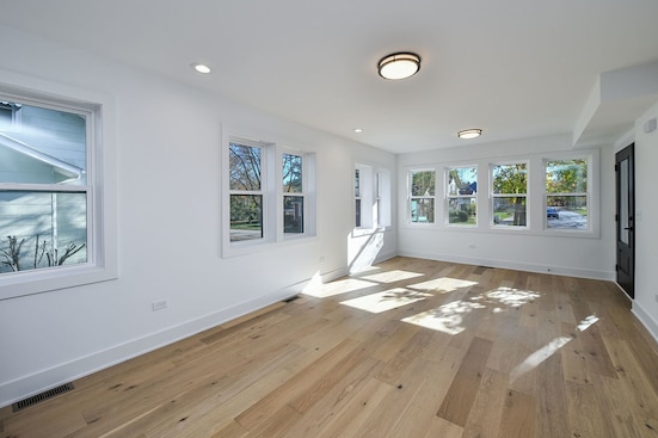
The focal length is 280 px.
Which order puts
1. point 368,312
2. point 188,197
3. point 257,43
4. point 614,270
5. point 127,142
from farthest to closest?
1. point 614,270
2. point 368,312
3. point 188,197
4. point 127,142
5. point 257,43

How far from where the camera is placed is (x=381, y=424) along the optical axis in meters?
1.81

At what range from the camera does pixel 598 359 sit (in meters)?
2.45

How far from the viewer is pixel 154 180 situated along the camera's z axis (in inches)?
106

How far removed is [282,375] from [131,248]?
5.62 feet

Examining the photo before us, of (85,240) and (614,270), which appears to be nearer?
(85,240)

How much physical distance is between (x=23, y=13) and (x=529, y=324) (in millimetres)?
5065

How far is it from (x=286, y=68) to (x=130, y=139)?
1508 millimetres

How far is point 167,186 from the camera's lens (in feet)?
9.17

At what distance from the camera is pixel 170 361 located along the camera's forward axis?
2.59 metres

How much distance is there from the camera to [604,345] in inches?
106

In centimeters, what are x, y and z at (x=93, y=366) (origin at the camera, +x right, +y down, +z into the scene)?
(-190, 119, 241)

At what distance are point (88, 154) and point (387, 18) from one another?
8.56 feet

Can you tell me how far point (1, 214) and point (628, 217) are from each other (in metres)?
6.66

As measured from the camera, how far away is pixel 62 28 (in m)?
1.97

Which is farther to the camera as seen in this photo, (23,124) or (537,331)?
(537,331)

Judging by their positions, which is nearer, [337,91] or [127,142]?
[127,142]

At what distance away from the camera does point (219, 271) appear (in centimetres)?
328

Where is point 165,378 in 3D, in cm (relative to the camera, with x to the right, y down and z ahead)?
(-128, 125, 234)

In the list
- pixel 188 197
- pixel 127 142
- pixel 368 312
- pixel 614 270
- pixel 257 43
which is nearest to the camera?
pixel 257 43

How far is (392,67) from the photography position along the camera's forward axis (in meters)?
2.27

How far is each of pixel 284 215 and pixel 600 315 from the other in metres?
4.16

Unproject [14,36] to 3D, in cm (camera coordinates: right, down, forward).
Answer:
(-219, -128, 199)
